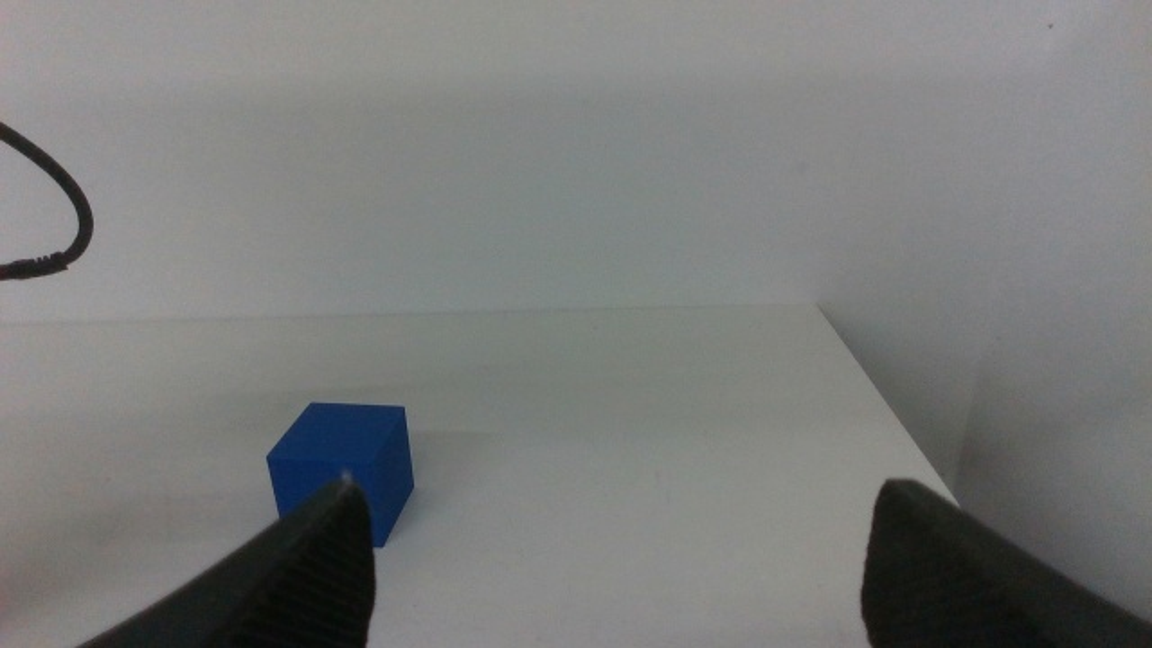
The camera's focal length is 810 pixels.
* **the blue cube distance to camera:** 392 millimeters
